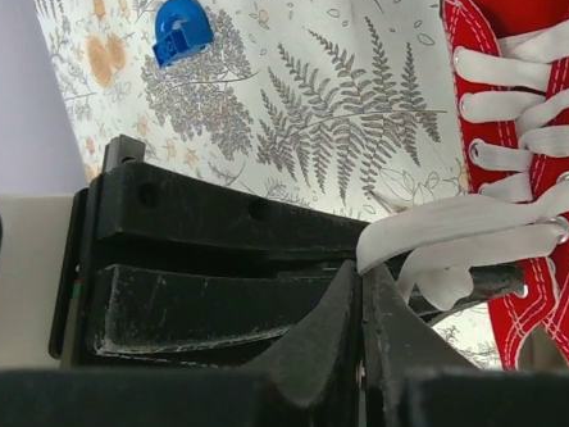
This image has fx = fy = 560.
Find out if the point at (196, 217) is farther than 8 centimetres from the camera Yes.
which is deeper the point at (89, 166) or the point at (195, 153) The point at (89, 166).
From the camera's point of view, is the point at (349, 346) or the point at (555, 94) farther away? The point at (555, 94).
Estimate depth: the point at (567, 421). Approximately 3.0 centimetres.
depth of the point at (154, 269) Approximately 16.2 centimetres.
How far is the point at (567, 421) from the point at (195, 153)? Approximately 43.4 centimetres.
